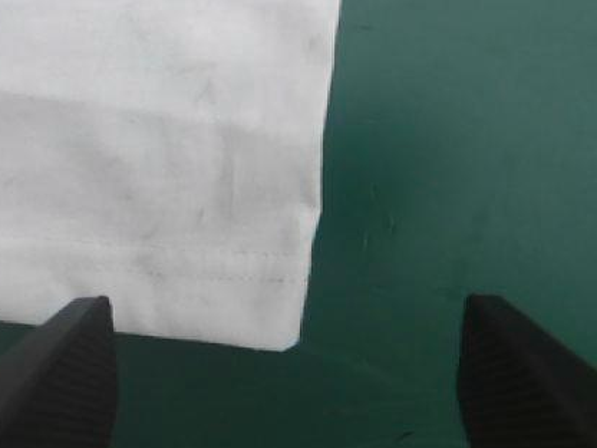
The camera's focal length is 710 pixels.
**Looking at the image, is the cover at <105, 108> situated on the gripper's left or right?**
Left.

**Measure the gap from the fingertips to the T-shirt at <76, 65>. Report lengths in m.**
Approx. 0.080 metres.

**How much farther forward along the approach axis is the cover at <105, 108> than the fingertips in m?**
Approx. 0.053 metres.

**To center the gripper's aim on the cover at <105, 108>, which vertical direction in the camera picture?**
Up.

